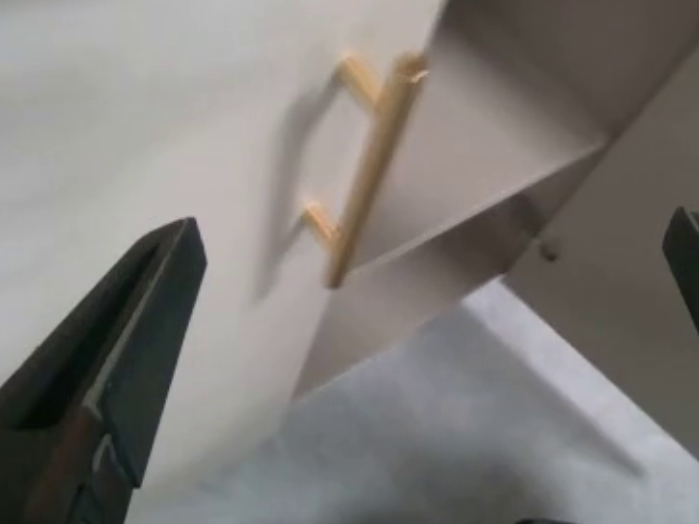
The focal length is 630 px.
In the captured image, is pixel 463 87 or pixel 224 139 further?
pixel 463 87

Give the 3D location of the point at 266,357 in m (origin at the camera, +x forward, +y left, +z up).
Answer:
(0.461, 0.060, -0.069)

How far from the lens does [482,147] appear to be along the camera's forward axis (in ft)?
1.986

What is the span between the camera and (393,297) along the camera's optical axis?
82.1cm

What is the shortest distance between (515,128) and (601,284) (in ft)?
0.782

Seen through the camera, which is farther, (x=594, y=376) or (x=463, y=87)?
(x=594, y=376)

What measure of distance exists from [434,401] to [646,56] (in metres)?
0.532

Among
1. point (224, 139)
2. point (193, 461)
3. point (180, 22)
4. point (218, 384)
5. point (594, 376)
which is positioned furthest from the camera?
point (594, 376)

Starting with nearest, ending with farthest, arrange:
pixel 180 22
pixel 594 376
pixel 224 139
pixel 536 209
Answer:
pixel 180 22
pixel 224 139
pixel 536 209
pixel 594 376

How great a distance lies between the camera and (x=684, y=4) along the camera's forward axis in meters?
0.513

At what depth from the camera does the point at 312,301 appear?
1.418ft

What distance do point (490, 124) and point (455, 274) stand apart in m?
0.285

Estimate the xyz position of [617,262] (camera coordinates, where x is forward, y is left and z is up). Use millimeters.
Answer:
(702, -309, -1)

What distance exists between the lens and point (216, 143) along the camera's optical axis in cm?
20.9

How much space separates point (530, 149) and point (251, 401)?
36.1 cm

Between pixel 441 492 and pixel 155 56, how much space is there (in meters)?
0.781

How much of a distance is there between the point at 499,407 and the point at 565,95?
465 millimetres

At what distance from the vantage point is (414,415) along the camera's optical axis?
0.873m

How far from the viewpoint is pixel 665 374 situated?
2.434 ft

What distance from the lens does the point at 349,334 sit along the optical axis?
30.89 inches

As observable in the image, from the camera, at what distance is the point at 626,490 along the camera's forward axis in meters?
0.888

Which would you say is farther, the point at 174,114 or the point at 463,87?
the point at 463,87

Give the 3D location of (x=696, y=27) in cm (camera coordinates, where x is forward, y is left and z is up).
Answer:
(51.4, -29.7, 20.1)
